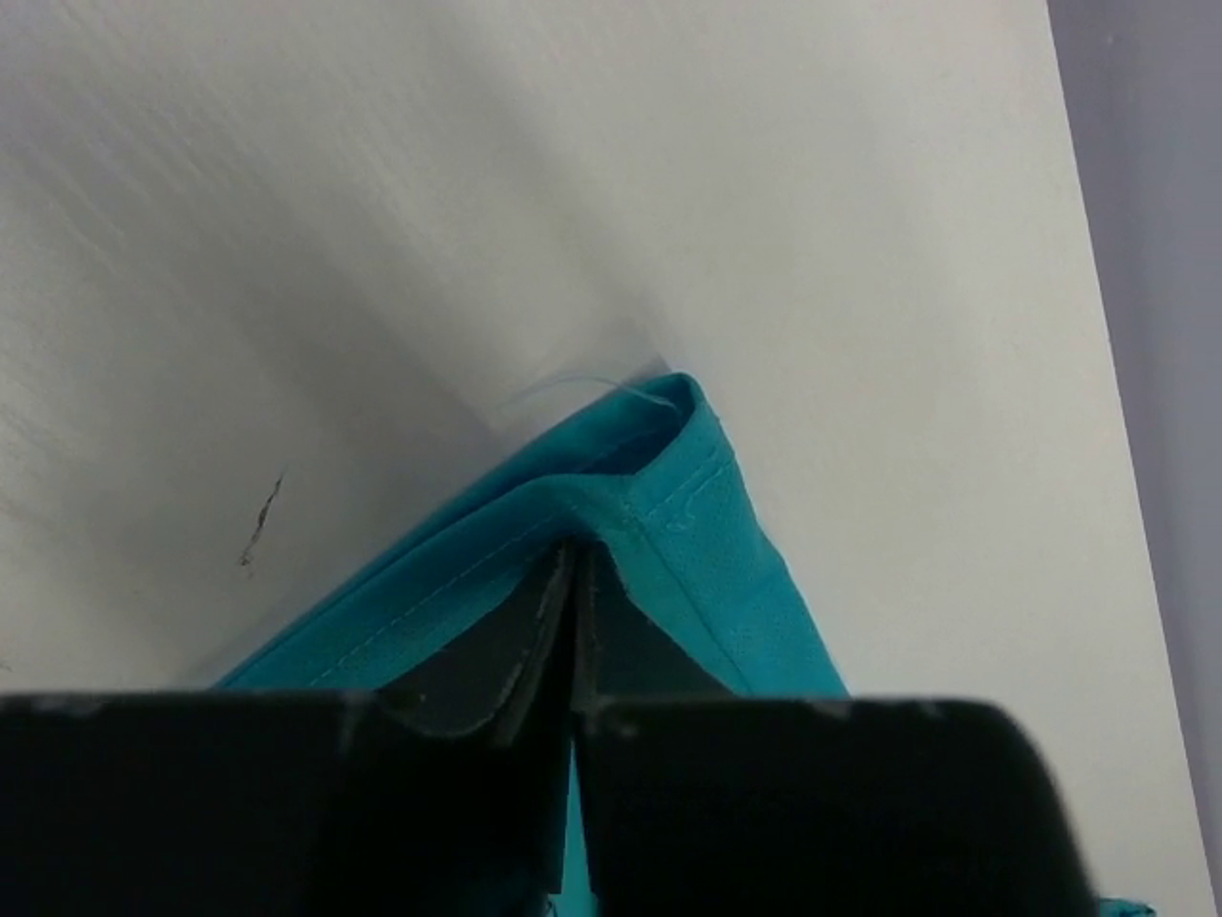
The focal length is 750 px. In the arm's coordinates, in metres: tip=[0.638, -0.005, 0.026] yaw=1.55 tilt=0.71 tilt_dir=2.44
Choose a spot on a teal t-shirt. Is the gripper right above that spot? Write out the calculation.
Teal t-shirt: pixel (669, 507)
Spot straight below the gripper: (572, 544)
Offset right in the picture ≈ 0.019 m
Offset up in the picture ≈ 0.007 m
Picture right, in the arm's axes = (cos(yaw), sin(yaw)) = (cos(1.55), sin(1.55)) = (0.021, 1.000)
Picture up, in the arm's axes = (-sin(yaw), cos(yaw)) = (-1.000, 0.021)
Move = offset right * picture right + offset up * picture up = 0.019 * (0.021, 1.000) + 0.007 * (-1.000, 0.021) = (-0.007, 0.019) m
Goal = tip + move = (0.638, -0.005) + (-0.007, 0.019) = (0.631, 0.014) m
Length of the move = sqrt((-0.007)^2 + 0.019^2) = 0.02025 m
Lined up (within 0.02 m)? 0.02025 >= 0.02, so no
